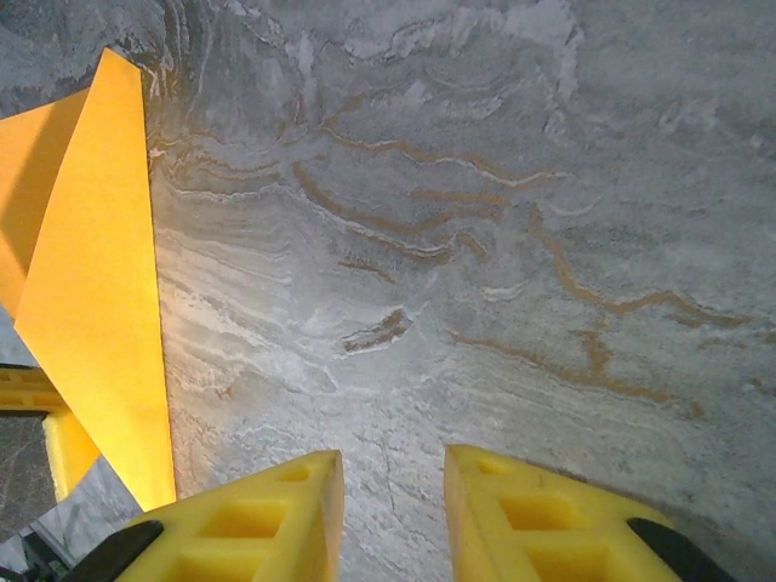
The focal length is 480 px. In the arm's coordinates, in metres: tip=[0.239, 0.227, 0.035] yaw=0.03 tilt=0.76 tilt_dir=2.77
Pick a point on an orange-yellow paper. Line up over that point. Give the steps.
Orange-yellow paper: at (79, 291)
Going straight down, the gripper lands at: (453, 433)
Error right in the picture: about -0.149 m
Error up in the picture: about 0.022 m
Picture right, in the arm's axes = (cos(yaw), sin(yaw)) = (cos(0.03), sin(0.03)) = (1.000, 0.030)
Picture up, in the arm's axes = (-sin(yaw), cos(yaw)) = (-0.030, 1.000)
Move = error right * picture right + error up * picture up = -0.149 * (1.000, 0.030) + 0.022 * (-0.030, 1.000) = (-0.150, 0.018) m
New position = tip + move = (0.239, 0.227) + (-0.150, 0.018) = (0.089, 0.245) m
Length of the move = sqrt((-0.150)^2 + 0.018^2) = 0.151 m
Lined up before moving (within 0.02 m)? 0.151 >= 0.02, so no
